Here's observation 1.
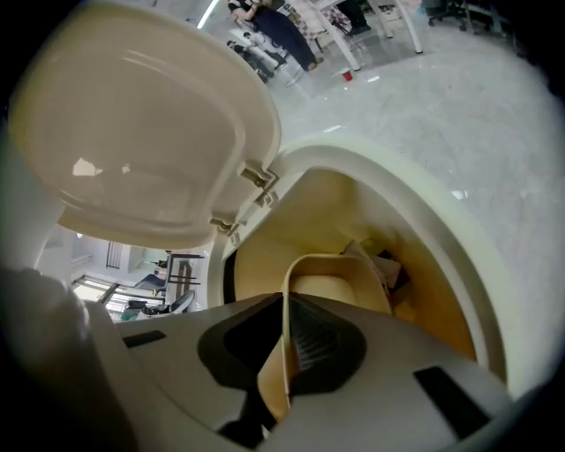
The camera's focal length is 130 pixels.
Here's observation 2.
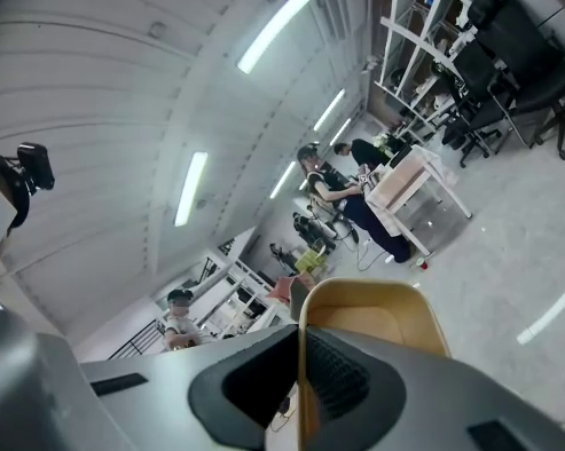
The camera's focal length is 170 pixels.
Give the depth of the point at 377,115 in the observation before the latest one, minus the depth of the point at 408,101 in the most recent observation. -90.4 inches.
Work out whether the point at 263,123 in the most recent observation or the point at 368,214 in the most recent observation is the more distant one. The point at 263,123 in the most recent observation.
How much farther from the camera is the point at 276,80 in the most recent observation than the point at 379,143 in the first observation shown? 77.1 inches.
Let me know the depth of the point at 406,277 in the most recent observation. 51.0 inches.
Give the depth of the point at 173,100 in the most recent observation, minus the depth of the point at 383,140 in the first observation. 42.3 inches.
